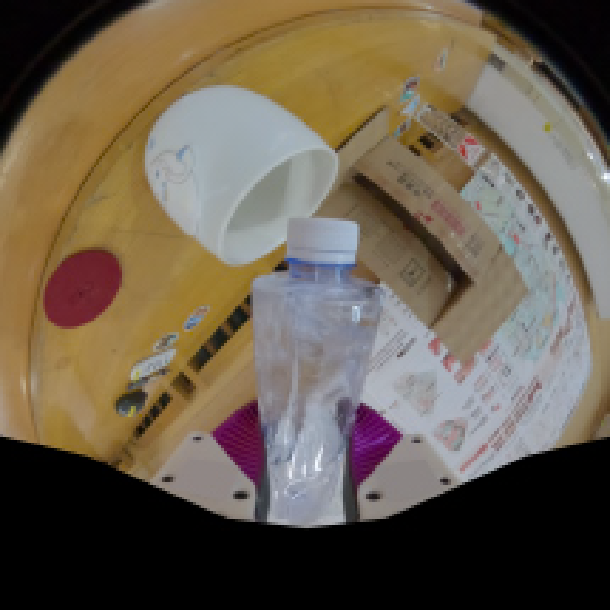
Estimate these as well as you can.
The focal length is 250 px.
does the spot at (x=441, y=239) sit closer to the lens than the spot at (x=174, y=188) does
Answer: No
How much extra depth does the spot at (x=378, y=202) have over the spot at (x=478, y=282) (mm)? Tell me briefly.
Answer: 69 millimeters.
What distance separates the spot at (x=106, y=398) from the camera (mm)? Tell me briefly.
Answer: 304 millimeters.
